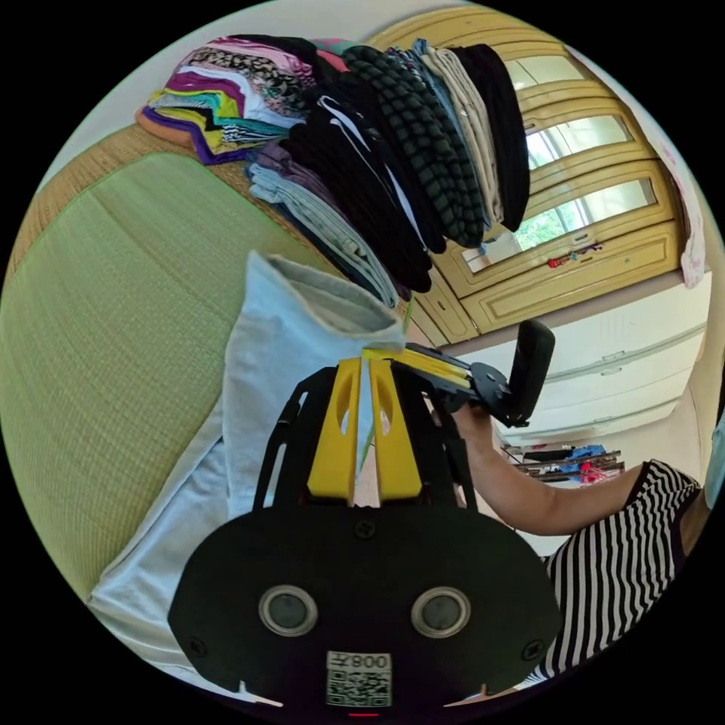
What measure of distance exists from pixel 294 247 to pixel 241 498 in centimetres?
40.7

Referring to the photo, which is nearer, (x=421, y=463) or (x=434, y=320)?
(x=421, y=463)

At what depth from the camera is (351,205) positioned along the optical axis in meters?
0.311

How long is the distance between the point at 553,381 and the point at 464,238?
1.872m

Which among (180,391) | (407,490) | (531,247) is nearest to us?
(407,490)

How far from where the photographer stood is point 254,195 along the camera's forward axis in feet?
0.943

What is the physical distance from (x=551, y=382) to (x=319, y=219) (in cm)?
209.0

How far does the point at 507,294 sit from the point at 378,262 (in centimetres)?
115.1

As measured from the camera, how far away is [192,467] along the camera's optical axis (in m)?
0.173

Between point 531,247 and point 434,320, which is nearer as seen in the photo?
point 531,247

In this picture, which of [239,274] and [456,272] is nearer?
[239,274]

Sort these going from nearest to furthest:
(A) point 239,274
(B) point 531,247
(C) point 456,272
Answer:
1. (A) point 239,274
2. (B) point 531,247
3. (C) point 456,272

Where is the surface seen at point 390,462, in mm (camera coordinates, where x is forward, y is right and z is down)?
(70, 8, 33)

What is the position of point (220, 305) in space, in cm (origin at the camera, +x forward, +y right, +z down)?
(24.6, -20.3, -8.8)

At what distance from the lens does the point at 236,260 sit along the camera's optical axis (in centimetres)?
26.7

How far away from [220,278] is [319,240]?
0.205 metres

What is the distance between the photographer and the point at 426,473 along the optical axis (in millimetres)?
66

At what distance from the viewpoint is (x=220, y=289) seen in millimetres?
247

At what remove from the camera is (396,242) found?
363 millimetres

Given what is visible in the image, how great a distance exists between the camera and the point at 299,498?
0.058m

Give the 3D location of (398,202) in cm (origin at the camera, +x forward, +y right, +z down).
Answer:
(31.1, 5.6, -30.2)

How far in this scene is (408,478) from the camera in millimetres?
65

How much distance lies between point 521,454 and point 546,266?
286.1 cm
